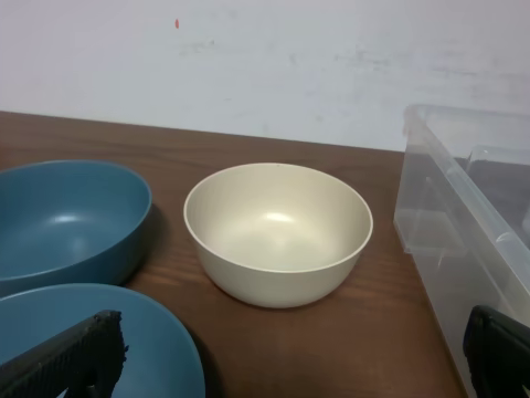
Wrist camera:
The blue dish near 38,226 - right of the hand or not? no
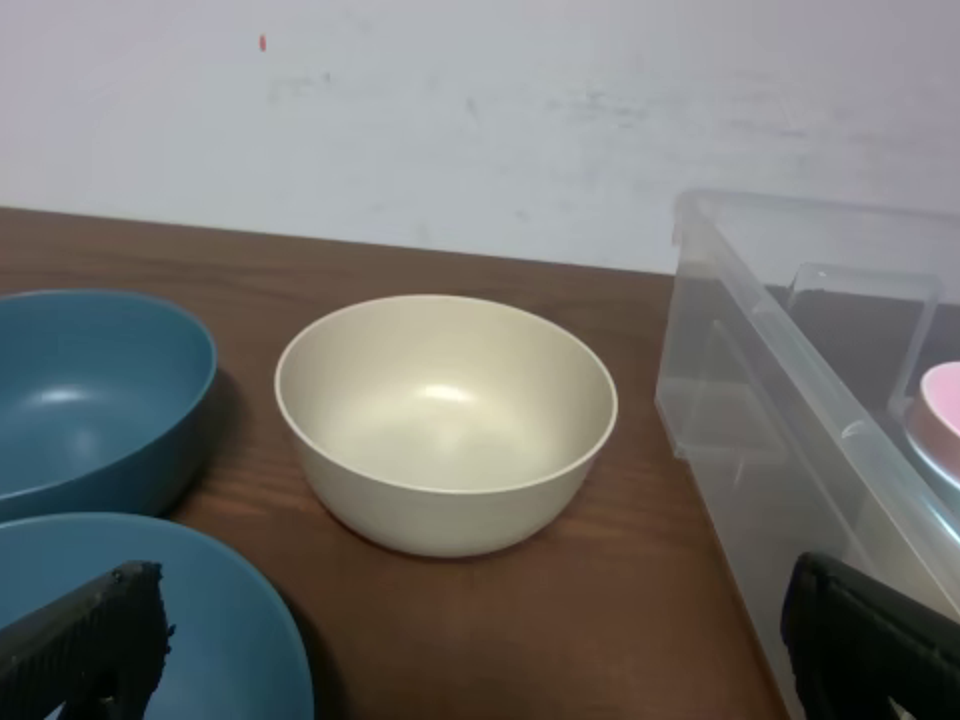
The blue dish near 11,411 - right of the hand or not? no
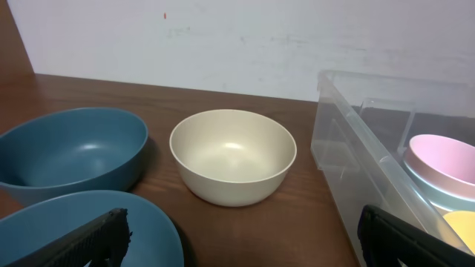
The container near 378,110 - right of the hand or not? yes
